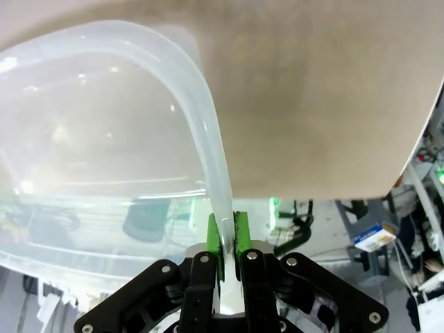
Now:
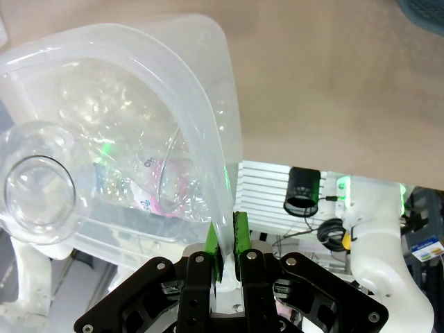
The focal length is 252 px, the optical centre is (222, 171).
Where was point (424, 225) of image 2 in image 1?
[364, 214]
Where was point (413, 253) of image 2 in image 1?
[356, 245]
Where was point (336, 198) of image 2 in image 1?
[186, 216]
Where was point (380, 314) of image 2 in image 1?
on the gripper
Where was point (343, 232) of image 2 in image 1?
hidden
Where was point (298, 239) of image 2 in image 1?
hidden
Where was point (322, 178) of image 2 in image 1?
hidden
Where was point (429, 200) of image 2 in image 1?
hidden
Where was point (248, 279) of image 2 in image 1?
on the gripper
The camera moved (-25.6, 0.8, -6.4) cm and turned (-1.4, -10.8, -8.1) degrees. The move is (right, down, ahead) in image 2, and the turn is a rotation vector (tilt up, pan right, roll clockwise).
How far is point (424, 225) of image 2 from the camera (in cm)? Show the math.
Match in image 1: (364, 214)
Lens distortion: too large to triangulate
Estimated depth ≈ 118.6 cm
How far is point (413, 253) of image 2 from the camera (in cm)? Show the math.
Match in image 1: (356, 245)
Lens distortion: too large to triangulate
Estimated depth ≈ 116.4 cm
